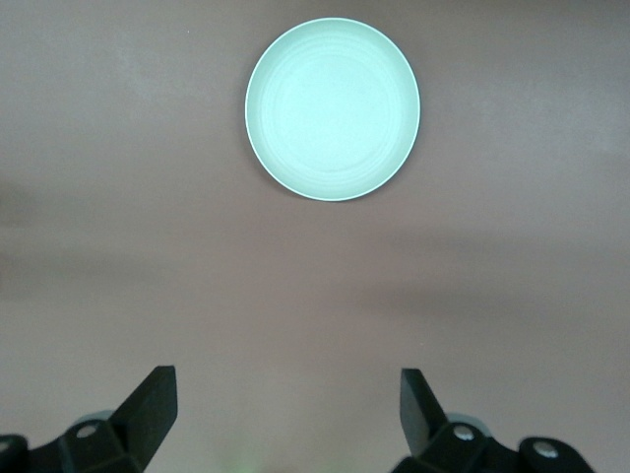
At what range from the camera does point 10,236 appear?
55.1 cm

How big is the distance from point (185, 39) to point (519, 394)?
73.1cm

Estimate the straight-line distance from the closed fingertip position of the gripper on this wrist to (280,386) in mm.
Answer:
488

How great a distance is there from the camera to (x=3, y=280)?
568 mm

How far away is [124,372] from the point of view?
1.991 ft

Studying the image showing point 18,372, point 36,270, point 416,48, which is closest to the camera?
point 416,48

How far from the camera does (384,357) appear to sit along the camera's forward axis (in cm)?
60.2

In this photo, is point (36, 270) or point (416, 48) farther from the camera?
point (36, 270)

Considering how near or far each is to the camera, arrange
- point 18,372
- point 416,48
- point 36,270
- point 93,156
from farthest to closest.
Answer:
point 18,372 → point 36,270 → point 93,156 → point 416,48

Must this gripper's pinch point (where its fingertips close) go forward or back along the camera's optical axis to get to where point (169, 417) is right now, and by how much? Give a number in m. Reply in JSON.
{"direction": "back", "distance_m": 0.020}

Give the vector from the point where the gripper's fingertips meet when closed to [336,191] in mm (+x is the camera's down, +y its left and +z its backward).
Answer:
(-123, -36, -359)

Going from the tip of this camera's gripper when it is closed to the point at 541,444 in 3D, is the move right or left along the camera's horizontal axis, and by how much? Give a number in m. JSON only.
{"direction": "right", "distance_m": 0.069}

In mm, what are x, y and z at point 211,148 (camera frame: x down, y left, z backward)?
(-123, 146, -522)

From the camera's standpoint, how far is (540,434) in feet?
2.10

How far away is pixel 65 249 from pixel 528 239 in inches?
26.81

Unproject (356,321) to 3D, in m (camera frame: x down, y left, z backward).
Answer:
(0.129, -0.060, -0.587)

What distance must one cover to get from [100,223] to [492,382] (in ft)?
2.15

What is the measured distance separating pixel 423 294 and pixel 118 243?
1.505 feet

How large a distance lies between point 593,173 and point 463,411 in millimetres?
417

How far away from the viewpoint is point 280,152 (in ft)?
1.69

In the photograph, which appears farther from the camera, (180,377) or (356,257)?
(180,377)

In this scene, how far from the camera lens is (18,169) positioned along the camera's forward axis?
52.8cm

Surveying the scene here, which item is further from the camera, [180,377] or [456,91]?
[180,377]

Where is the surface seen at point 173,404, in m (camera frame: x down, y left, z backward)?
(0.065, 0.056, -0.148)

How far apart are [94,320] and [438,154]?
569 millimetres

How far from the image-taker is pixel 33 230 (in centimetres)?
54.9

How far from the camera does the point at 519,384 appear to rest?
617mm
